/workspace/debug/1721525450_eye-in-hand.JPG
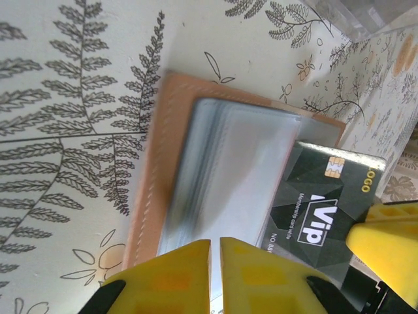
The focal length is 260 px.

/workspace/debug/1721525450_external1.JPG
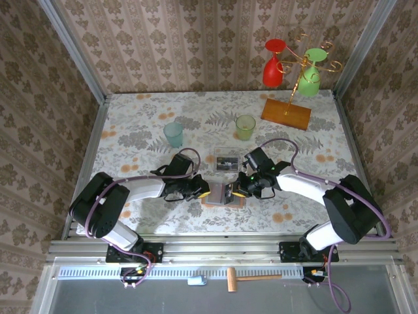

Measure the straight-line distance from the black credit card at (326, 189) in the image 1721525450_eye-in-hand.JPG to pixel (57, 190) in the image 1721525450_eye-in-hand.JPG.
about 120 millimetres

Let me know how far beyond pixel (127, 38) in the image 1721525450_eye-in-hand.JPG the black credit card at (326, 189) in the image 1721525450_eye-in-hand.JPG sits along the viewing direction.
about 68 millimetres

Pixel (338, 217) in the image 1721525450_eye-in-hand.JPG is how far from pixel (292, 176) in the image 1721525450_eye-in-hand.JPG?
about 37 millimetres

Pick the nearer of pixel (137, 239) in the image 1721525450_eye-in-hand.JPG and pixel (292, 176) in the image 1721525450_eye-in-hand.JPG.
pixel (137, 239) in the image 1721525450_eye-in-hand.JPG

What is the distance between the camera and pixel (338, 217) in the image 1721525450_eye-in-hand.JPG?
about 137 millimetres

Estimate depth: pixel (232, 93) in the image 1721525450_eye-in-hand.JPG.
about 97 millimetres

